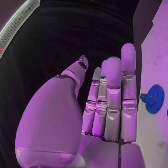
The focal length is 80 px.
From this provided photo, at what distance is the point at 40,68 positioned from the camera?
69.3 centimetres

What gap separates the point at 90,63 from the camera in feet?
2.205

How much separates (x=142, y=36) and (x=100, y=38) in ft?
1.606

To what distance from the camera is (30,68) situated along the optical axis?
0.704 m

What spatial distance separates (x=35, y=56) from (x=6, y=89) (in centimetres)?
49.9

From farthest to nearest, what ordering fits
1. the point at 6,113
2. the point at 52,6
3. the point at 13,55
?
the point at 52,6 → the point at 13,55 → the point at 6,113

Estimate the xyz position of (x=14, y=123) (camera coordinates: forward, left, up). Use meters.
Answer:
(0.547, 0.678, -0.307)

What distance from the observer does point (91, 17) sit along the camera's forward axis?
0.860 m

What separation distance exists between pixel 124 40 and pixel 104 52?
273mm

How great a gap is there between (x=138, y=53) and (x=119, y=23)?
2.283 ft

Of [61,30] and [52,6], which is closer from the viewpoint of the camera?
[61,30]

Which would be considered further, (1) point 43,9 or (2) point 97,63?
(1) point 43,9

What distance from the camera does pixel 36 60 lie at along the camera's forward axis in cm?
72.1

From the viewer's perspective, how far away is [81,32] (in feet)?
2.586

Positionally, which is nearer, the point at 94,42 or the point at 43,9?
the point at 94,42

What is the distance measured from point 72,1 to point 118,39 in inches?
36.64

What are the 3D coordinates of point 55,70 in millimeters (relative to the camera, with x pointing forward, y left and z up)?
(673, 250, 99)

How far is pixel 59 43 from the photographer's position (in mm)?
760

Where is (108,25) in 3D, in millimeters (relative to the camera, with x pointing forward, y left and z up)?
(807, -286, 538)

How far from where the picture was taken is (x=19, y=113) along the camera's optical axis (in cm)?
57.5

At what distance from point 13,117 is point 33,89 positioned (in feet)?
1.088

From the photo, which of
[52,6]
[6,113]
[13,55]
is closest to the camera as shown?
[6,113]

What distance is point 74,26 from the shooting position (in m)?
0.824
